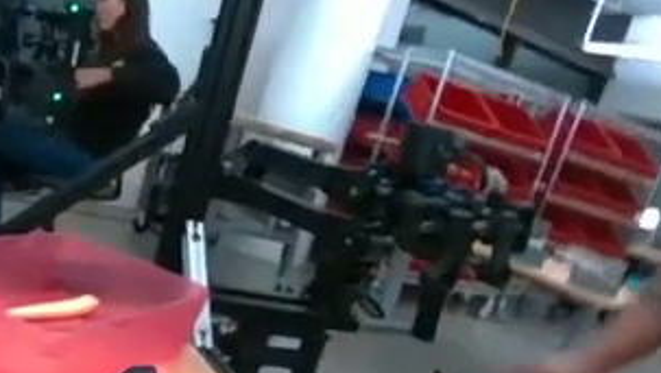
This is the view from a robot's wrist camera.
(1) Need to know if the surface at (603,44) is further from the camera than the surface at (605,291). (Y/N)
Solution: Y
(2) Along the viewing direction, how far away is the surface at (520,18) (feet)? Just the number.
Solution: 18.6
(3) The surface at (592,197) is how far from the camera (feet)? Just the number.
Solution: 17.8
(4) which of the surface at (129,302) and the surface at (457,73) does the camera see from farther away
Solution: surface at (457,73)
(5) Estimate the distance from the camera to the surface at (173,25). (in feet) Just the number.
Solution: 16.0
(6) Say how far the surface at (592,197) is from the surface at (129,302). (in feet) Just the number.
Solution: 16.9
